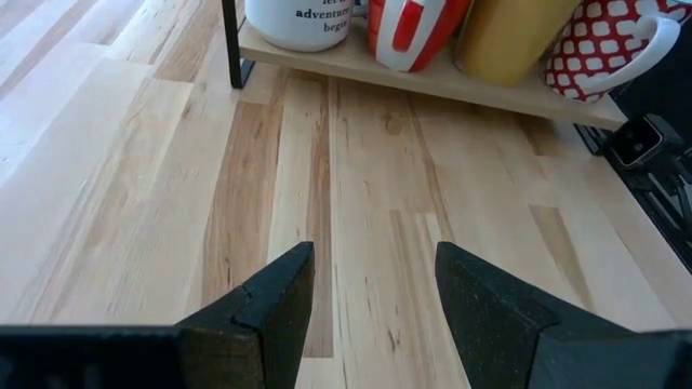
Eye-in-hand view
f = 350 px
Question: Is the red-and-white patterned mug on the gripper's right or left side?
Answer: Easy: right.

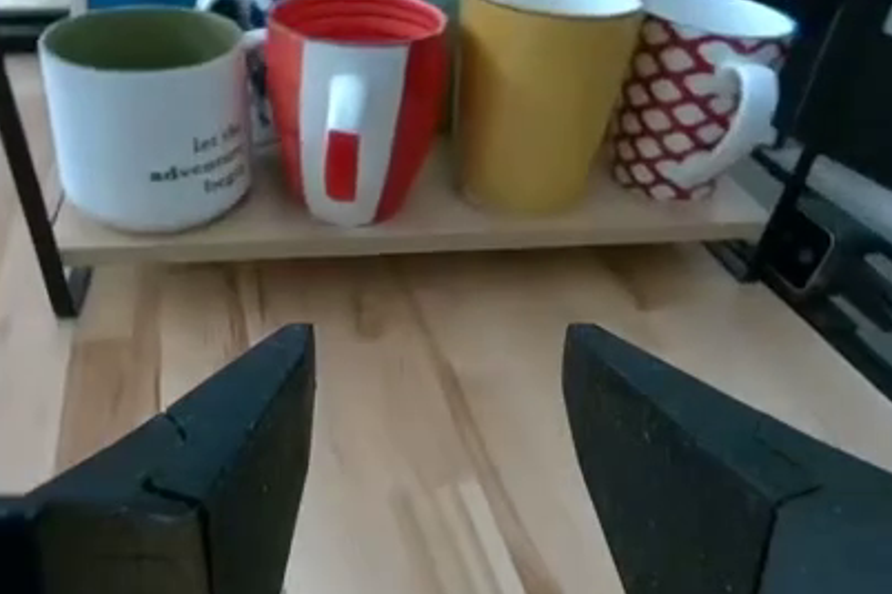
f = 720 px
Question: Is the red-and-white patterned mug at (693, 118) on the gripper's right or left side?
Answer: Easy: right.

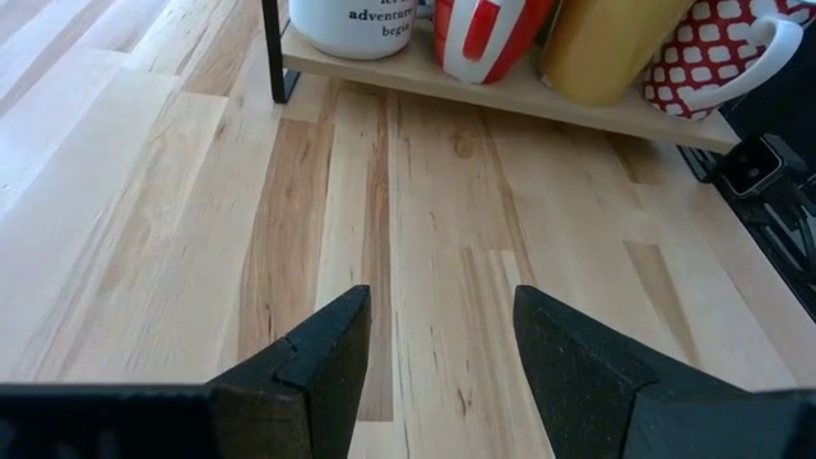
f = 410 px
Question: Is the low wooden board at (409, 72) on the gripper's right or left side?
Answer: Easy: left.

